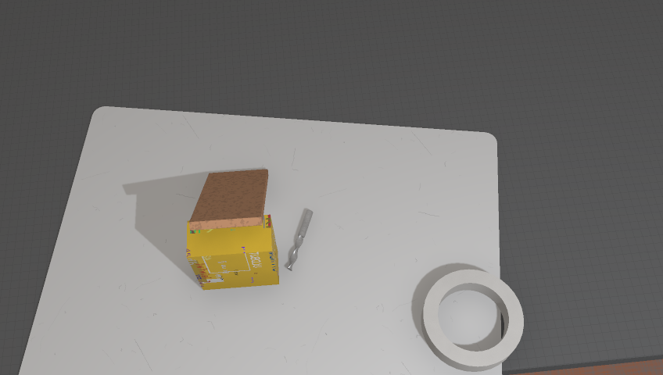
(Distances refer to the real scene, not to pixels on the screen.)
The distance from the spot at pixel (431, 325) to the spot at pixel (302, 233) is 18.2 cm.
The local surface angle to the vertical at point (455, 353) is 90 deg.
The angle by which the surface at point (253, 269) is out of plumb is 0 deg.
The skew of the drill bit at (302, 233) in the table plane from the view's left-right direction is 73 deg.
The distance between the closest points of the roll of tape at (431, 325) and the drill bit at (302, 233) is 15.2 cm.
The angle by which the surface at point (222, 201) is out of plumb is 45 deg.
